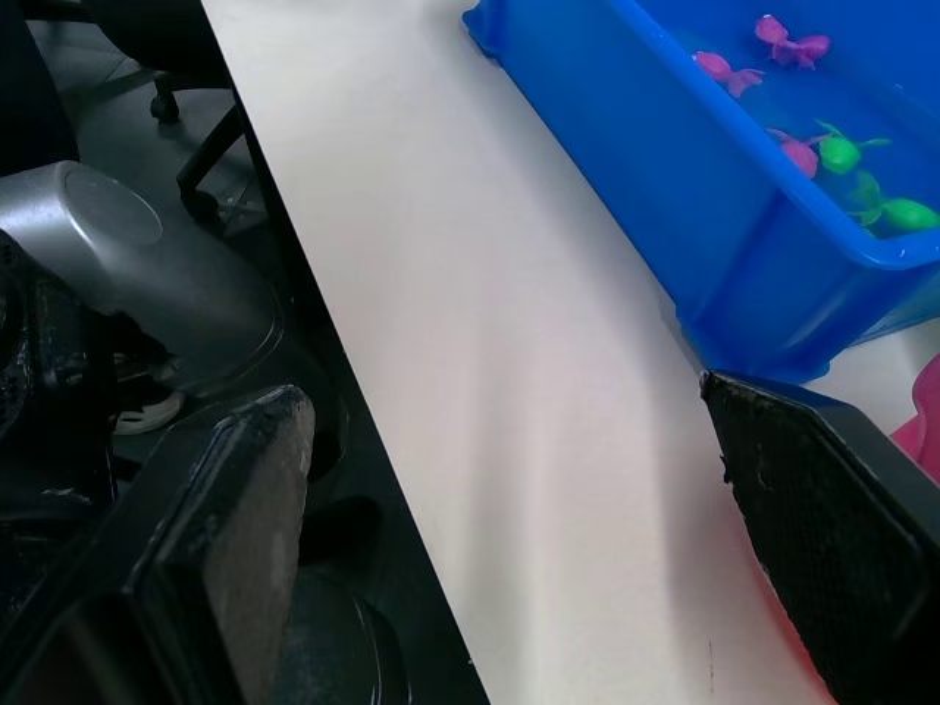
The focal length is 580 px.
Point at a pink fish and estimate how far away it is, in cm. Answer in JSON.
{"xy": [804, 50], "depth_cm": 34.4}
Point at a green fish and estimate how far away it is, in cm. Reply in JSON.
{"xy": [840, 153], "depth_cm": 29.6}
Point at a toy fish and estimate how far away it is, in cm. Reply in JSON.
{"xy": [905, 213], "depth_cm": 27.5}
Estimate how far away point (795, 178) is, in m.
0.188
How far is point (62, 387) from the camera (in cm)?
24.5
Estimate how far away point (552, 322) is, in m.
0.258
